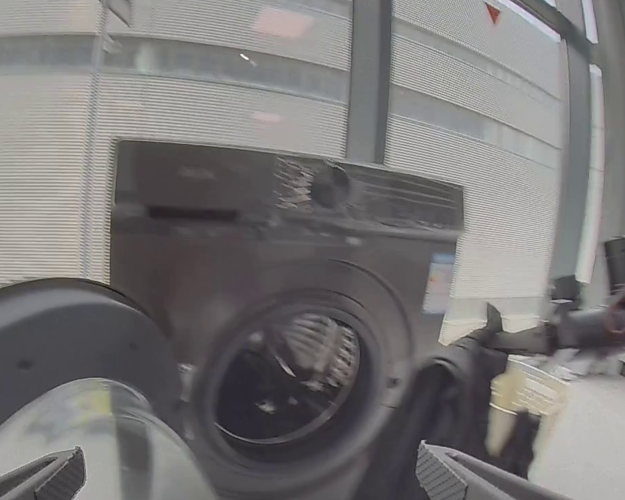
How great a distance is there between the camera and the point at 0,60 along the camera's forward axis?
73.9 centimetres

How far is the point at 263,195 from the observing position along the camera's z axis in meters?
0.462

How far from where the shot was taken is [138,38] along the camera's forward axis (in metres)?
0.915

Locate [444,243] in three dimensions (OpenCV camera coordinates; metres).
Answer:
(0.234, -0.012, 0.624)

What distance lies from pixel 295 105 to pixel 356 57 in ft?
0.966

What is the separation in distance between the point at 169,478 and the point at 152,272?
248mm

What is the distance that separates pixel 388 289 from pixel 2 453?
1.799 feet

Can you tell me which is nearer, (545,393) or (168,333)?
(168,333)

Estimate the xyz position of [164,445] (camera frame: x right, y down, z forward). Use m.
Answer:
(-0.139, 0.192, 0.295)

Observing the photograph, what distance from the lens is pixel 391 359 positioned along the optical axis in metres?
0.625

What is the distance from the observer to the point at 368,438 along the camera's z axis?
636mm

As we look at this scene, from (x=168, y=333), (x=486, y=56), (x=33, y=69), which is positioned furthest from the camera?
(x=486, y=56)

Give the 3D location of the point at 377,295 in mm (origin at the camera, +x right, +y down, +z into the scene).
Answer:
(107, 72, 582)

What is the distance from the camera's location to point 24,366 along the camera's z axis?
0.576 feet

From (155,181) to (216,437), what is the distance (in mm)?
397

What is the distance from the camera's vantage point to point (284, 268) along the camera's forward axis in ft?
1.644

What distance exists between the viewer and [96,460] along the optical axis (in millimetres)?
233

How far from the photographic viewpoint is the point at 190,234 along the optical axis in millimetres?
433

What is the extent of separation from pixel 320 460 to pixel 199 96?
1.031m

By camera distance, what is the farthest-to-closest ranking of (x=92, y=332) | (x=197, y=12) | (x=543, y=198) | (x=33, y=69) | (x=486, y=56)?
(x=543, y=198) → (x=486, y=56) → (x=197, y=12) → (x=33, y=69) → (x=92, y=332)

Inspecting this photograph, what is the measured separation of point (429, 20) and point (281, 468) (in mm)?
1636

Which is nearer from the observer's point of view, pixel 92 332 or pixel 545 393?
pixel 92 332
